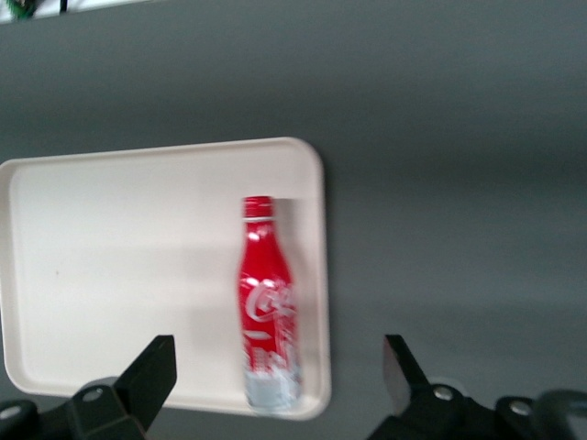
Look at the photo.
[request] Let me know the length of the bottle.
[reply] ~19.9 centimetres.
[request] How much is the width of the bottle?
[reply] ~5.3 centimetres.
[request] Of the bottle and the tray, which is a longer way from the camera?
[reply] The tray.
[request] Give the 3D distance separating the tray at pixel x=119, y=275 and the bottle at pixel x=266, y=293.
[reply] ~18.4 centimetres.
